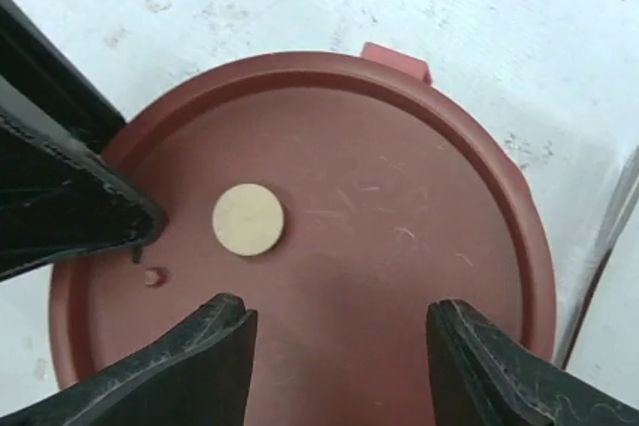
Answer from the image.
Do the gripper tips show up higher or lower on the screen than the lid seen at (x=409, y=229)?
lower
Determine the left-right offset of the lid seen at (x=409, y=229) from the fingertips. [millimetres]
21 millimetres to the right
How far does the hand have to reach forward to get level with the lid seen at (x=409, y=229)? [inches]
1.6 inches
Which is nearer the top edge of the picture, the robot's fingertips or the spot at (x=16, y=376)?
the robot's fingertips
